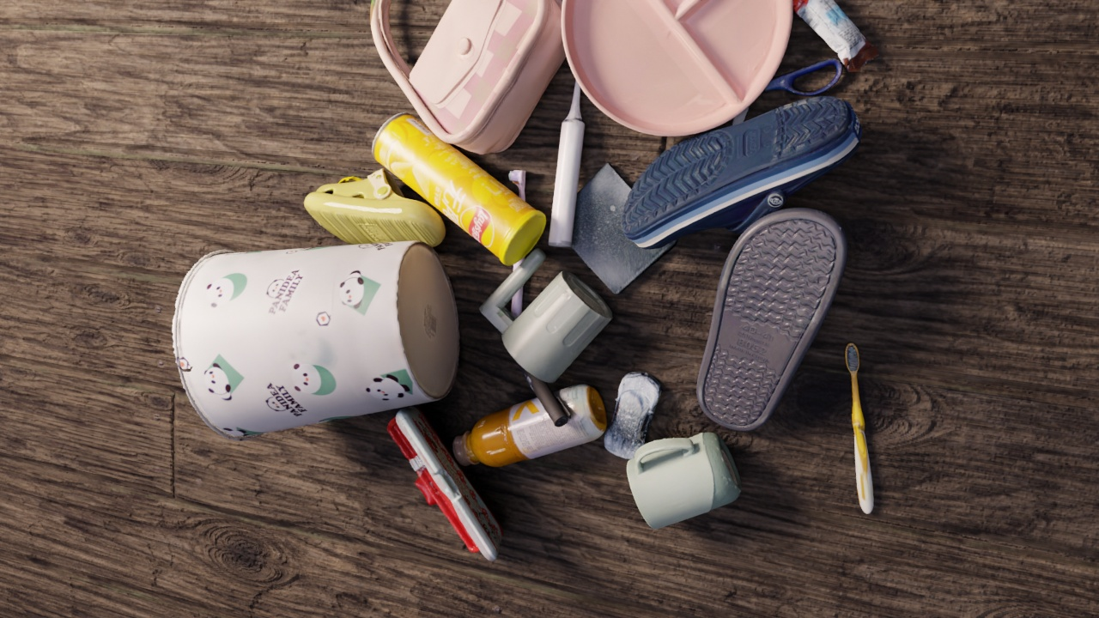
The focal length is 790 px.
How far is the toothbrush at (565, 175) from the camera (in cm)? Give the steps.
Opposite edges: (578, 84), (559, 246)
Real span across the view ≈ 18.3 cm
Span in pixels = √((578 − 559)² + (246 − 84)²) = 163 px
Distance = focal length × real span / span in pixels = 790 × 18.3 / 163 = 88.7 cm
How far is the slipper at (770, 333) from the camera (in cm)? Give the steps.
Opposite edges: (811, 209), (713, 422)
Real span across the view ≈ 24.9 cm
Span in pixels = √((811 − 713)² + (422 − 209)²) = 234 px
Distance = focal length × real span / span in pixels = 790 × 24.9 / 234 = 84.1 cm
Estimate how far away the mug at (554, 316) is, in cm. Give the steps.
Opposite edges: (504, 280), (582, 352)
Real span across the view ≈ 12.1 cm
Span in pixels = √((582 − 504)² + (352 − 280)²) = 106 px
Distance = focal length × real span / span in pixels = 790 × 12.1 / 106 = 90.2 cm
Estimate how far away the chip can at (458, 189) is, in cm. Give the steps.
Opposite edges: (379, 128), (535, 246)
Real span across the view ≈ 22.3 cm
Span in pixels = √((535 − 379)² + (246 − 128)²) = 196 px
Distance = focal length × real span / span in pixels = 790 × 22.3 / 196 = 89.9 cm
